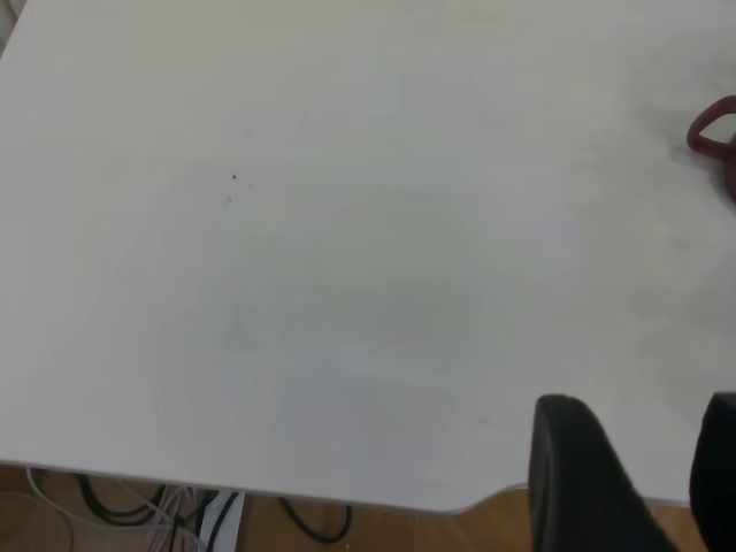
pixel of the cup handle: 697,131
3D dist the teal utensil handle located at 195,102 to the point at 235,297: not in the image
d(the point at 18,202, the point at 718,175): 549 millimetres
